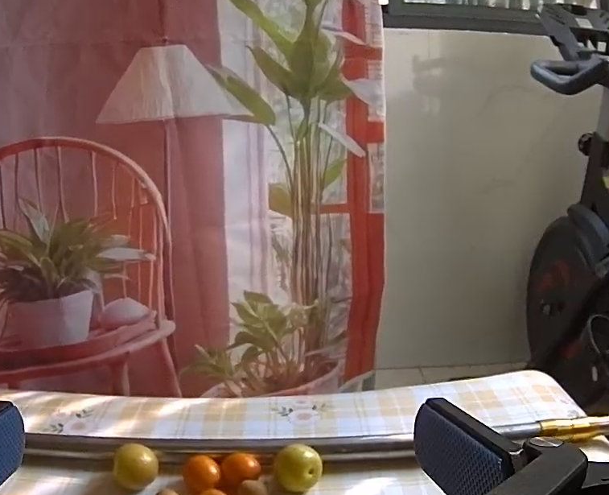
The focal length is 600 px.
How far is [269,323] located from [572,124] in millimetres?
1065

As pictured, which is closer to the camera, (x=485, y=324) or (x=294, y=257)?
(x=294, y=257)

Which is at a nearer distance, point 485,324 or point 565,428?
point 565,428

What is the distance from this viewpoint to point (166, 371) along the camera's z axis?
106.3 centimetres

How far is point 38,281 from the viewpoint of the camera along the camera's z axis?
879 millimetres

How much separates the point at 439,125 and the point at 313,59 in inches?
24.13

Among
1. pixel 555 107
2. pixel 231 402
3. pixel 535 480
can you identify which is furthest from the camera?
pixel 555 107

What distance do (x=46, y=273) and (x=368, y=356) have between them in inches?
30.32

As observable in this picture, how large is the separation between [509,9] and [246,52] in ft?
3.345

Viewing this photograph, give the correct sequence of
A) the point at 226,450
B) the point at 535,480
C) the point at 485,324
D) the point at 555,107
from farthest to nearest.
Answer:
1. the point at 485,324
2. the point at 555,107
3. the point at 226,450
4. the point at 535,480

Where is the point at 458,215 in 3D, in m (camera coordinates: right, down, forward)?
(0.433, -0.091, 1.656)

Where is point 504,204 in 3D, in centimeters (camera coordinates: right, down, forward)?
(57.4, -12.4, 165.1)

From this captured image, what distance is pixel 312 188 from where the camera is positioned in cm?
116.5

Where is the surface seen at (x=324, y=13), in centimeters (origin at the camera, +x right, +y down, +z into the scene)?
(4.7, -44.7, 109.4)

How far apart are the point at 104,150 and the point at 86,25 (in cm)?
20.1

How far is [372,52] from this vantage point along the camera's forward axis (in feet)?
3.879

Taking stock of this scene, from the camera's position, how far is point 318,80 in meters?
1.119

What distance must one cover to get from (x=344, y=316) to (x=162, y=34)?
0.690 m

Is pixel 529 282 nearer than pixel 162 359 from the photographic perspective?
No

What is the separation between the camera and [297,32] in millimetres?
1067

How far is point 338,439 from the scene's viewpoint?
60.3 centimetres

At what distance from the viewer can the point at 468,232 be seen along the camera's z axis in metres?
1.666

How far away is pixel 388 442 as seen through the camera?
60.1cm
